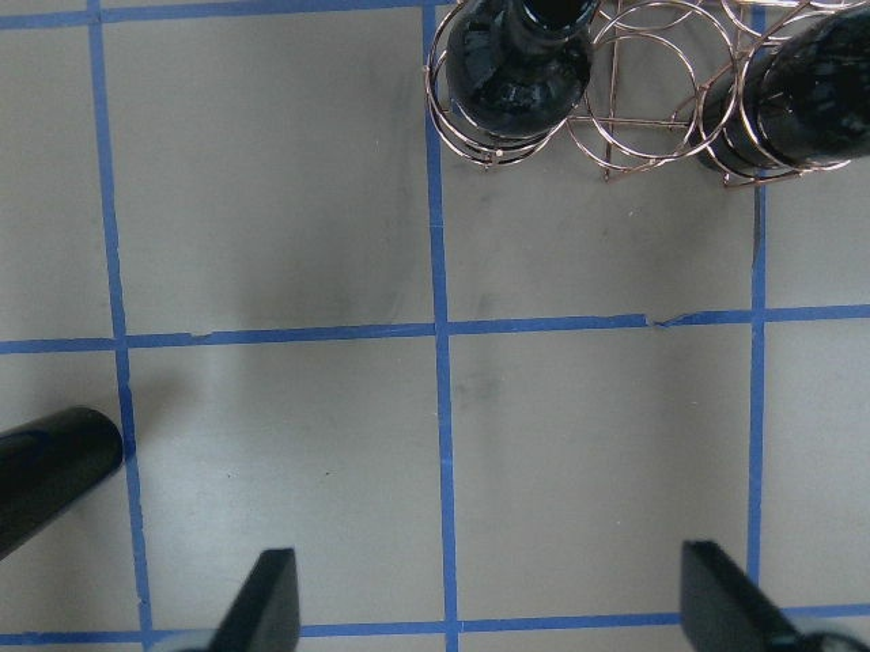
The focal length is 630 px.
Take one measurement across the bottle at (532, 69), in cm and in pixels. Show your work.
True size ~ 6.9 cm
Endpoints: (446, 69), (590, 69)
Size in the image = 590 - 446 = 144 px
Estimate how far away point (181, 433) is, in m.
0.486
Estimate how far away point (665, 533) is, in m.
0.490
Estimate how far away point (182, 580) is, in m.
0.499
